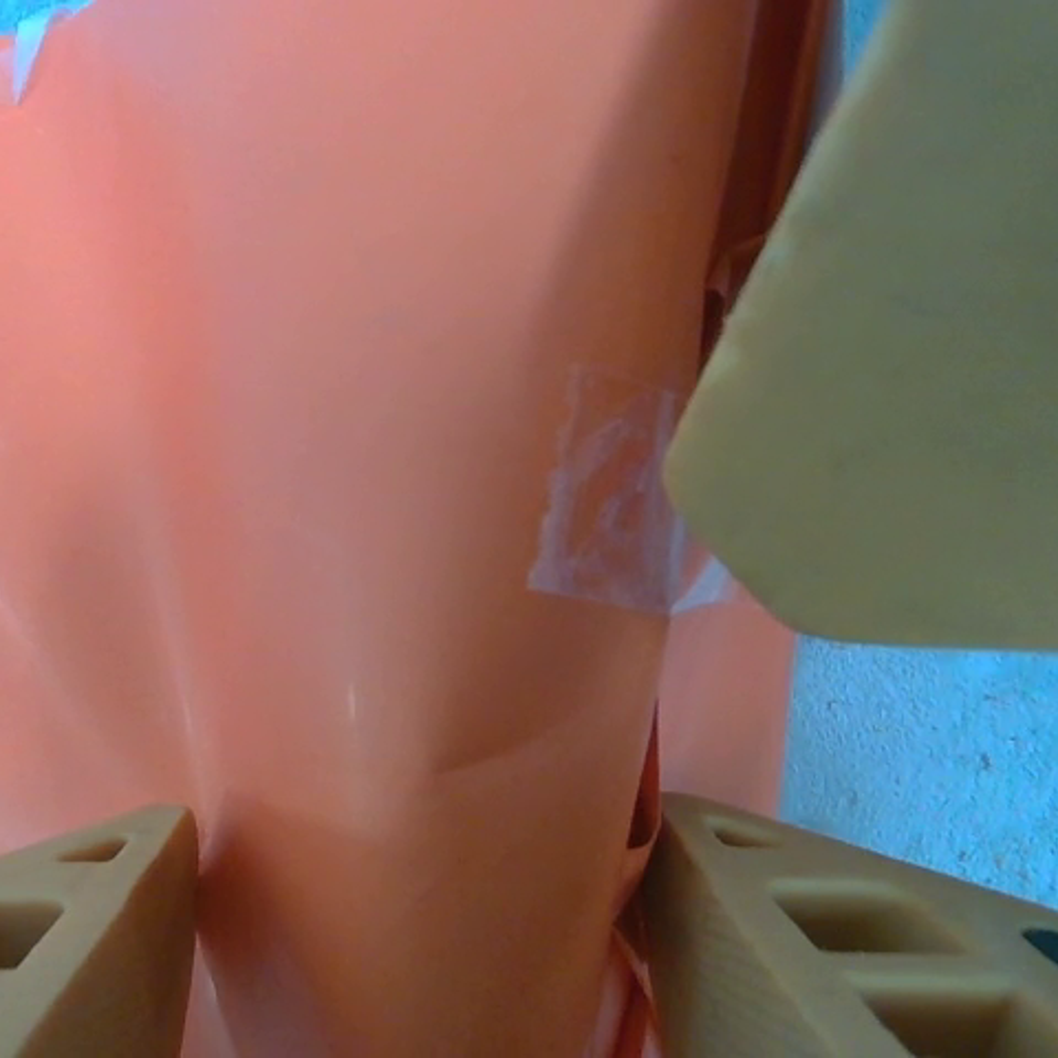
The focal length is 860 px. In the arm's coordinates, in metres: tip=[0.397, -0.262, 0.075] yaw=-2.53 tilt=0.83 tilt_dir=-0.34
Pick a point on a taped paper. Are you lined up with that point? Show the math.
Taped paper: at (261, 441)
Going straight down, the gripper lands at: (412, 836)
Gap right in the picture ≈ -0.007 m
Gap up in the picture ≈ 0.042 m
Picture right, in the arm's axes = (cos(yaw), sin(yaw)) = (cos(-2.53), sin(-2.53)) = (-0.819, -0.574)
Picture up, in the arm's axes = (-sin(yaw), cos(yaw)) = (0.574, -0.819)
Move = gap right · picture right + gap up · picture up = -0.007 · (-0.819, -0.574) + 0.042 · (0.574, -0.819) = (0.030, -0.030) m
Target = tip + move = (0.397, -0.262) + (0.030, -0.030) = (0.427, -0.292) m
Distance to move = √(0.030² + (-0.030)²) = 0.042 m
Lined up (within 0.02 m)? 0.042 ≥ 0.02, so no
